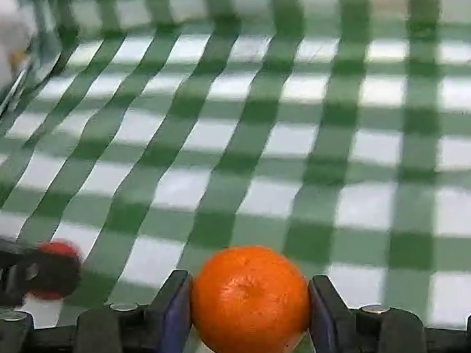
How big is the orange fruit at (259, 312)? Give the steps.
True span ≈ 3.2 cm
Edges: (203, 267), (297, 343)
Span in the image = √((297 - 203)² + (343 - 267)²) = 121 px
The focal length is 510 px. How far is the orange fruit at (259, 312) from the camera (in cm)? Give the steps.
Depth = focal length · true span / span in the image = 510 · 3.2 / 121 = 13.5 cm
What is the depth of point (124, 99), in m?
0.431
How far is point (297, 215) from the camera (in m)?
0.316
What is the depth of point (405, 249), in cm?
28.3
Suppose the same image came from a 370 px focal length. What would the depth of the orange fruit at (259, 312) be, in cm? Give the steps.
Depth = focal length · true span / span in the image = 370 · 3.2 / 121 = 9.8 cm
